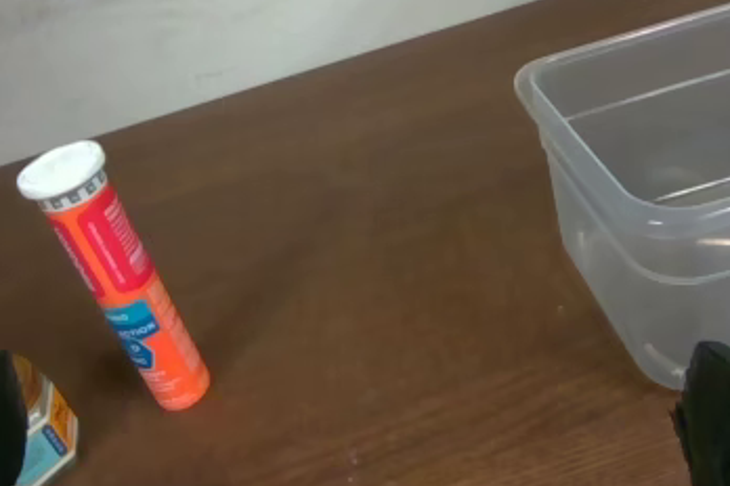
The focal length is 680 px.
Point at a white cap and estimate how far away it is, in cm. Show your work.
Location: (66, 164)
Opposite edges: (20, 188), (101, 153)
Size in the image = √((101 − 20)² + (188 − 153)²) = 88 px
Actual size ≈ 3.2 cm
Distance = focal length × actual size / size in the image = 680 × 3.2 / 88 = 24.7 cm
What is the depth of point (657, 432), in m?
0.255
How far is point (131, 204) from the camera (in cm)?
50.4
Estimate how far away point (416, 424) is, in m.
0.285
